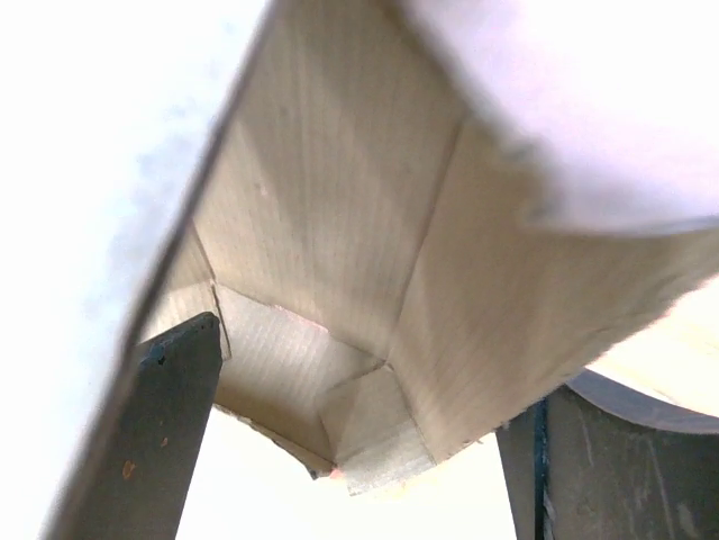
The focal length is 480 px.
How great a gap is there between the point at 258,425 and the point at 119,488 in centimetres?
13.2

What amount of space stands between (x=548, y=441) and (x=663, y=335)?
0.14 metres

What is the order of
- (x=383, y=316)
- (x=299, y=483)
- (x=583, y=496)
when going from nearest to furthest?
(x=583, y=496), (x=383, y=316), (x=299, y=483)

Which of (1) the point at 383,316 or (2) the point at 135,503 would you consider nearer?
(2) the point at 135,503

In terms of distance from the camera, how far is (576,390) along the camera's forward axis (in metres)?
0.09

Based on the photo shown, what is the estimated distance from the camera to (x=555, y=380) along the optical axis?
0.309ft

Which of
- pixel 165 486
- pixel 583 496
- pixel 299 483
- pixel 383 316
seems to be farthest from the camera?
pixel 299 483

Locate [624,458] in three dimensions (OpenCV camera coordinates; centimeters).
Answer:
(3.7, 2.6, 6.5)

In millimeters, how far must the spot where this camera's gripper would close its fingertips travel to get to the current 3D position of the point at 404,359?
55

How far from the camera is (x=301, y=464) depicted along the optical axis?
21.3 cm

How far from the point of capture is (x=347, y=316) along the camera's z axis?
8.03 inches

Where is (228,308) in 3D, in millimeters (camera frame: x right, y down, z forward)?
(-62, 18, 229)

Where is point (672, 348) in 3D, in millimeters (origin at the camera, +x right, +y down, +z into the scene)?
(134, 33, 201)

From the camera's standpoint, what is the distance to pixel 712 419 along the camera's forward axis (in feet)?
0.24

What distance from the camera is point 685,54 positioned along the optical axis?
0.22 metres

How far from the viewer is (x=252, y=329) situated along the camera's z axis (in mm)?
227

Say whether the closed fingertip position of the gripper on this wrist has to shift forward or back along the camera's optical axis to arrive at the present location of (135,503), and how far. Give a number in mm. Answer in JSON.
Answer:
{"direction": "back", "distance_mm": 54}

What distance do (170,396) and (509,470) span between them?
0.08 metres

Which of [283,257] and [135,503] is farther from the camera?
[283,257]

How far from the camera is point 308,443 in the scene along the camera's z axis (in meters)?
0.21

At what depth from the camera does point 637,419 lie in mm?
70

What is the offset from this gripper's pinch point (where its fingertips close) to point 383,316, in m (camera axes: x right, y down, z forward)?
(0.012, 0.001, 0.042)

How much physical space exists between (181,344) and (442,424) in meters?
0.10

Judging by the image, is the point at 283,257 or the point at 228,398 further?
the point at 228,398

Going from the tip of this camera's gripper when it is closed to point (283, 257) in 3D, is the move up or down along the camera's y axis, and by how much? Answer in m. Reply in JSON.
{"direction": "up", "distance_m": 0.022}

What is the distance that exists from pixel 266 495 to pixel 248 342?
2.66 inches

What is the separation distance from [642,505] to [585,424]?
0.02 m
